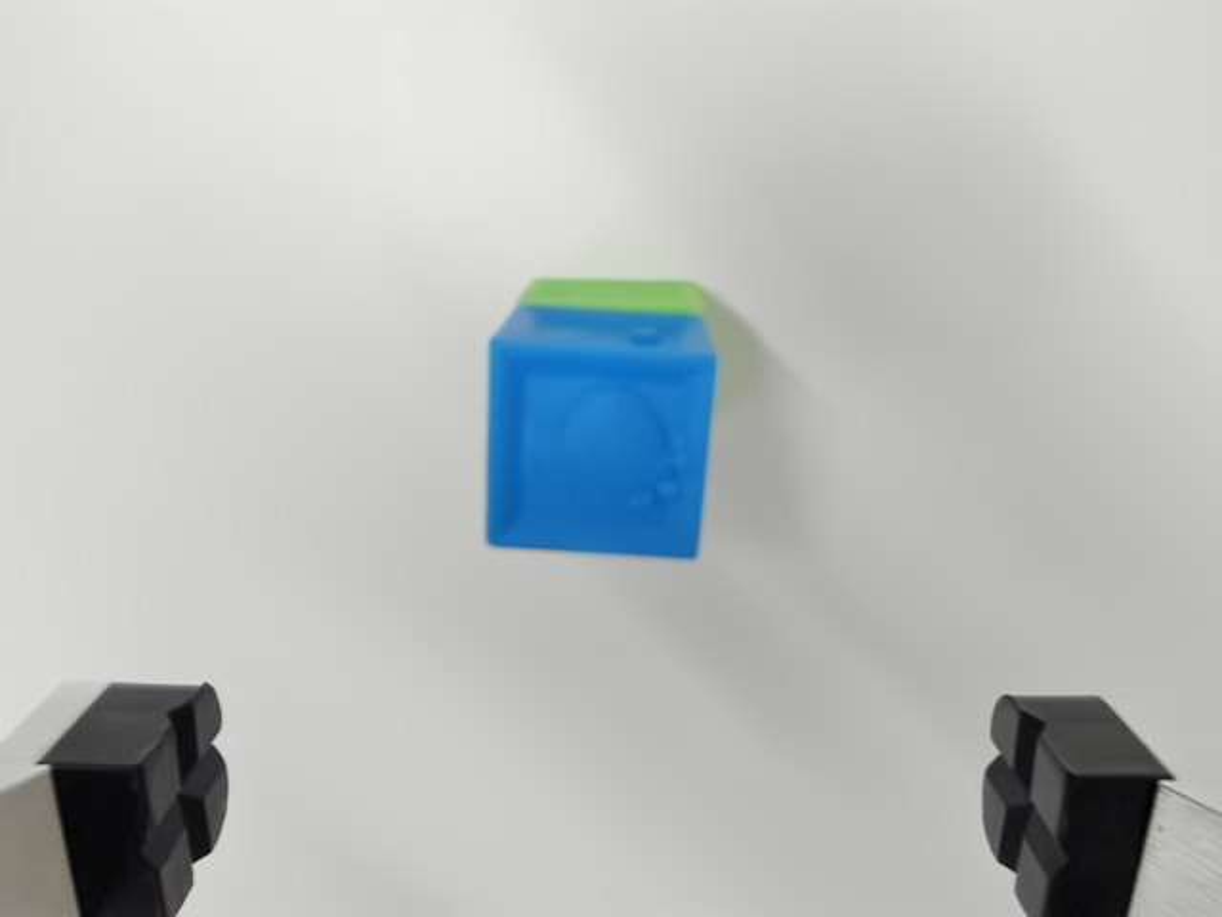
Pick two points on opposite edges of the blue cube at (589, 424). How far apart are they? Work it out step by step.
Physical span ≈ 5.3 cm
Opposite edges: (492, 418), (709, 432)
Span in the image = √((709 - 492)² + (432 - 418)²) = 217 px
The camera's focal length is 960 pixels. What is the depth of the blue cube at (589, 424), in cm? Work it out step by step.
Distance from the camera = focal length × physical span / span in the image = 960 × 5.3 / 217 = 23.4 cm
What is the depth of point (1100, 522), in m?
0.357
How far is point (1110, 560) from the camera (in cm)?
36.2
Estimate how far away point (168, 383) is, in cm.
34.0
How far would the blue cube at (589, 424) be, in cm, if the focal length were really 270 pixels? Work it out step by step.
Distance from the camera = focal length × physical span / span in the image = 270 × 5.3 / 217 = 6.6 cm
